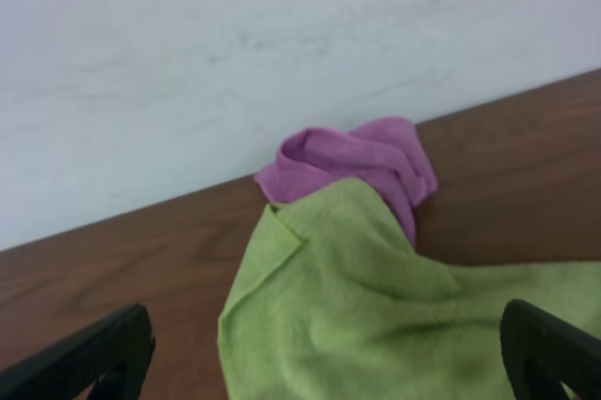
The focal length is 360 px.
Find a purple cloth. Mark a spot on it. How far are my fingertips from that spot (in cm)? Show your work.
Where the fingertips would meet: pixel (319, 330), depth: about 9.5 cm
Purple cloth: pixel (376, 155), depth: about 33.6 cm
Ahead = object depth - fingertip depth = 33.6 - 9.5 = 24.1 cm
Right of the fingertips: about 5.2 cm
Down from the fingertips: about -7.5 cm
Distance = sqrt(ahead^2 + right^2 + down^2) = sqrt(24.1^2 + 5.2^2 + (-7.5)^2) = 25.8 cm
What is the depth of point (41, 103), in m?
0.327
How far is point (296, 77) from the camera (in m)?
0.364
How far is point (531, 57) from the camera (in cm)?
40.7
